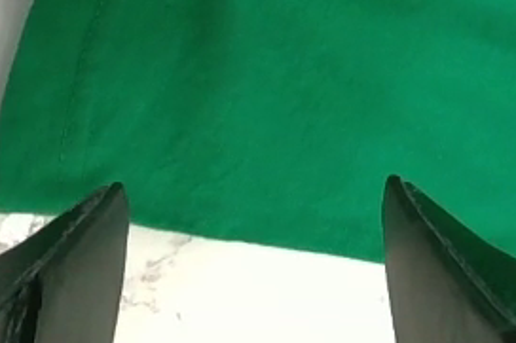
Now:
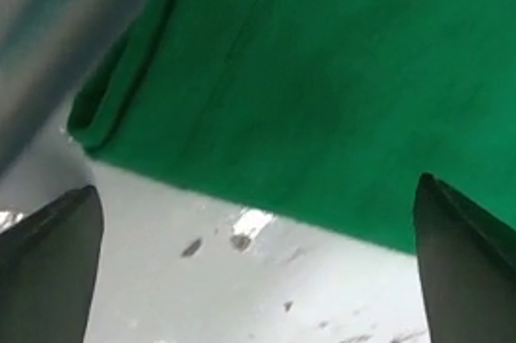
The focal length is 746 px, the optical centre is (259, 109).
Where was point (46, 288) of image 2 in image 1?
on the gripper
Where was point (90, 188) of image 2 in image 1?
on the gripper
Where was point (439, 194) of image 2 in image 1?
on the gripper
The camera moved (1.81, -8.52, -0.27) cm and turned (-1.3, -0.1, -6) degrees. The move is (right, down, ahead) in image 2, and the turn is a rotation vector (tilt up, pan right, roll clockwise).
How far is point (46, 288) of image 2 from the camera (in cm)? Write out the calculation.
In image 1: it moves with the camera, so can't triangulate
Depth ≈ 11.4 cm
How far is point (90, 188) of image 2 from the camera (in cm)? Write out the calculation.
In image 1: it moves with the camera, so can't triangulate
Depth ≈ 14.6 cm
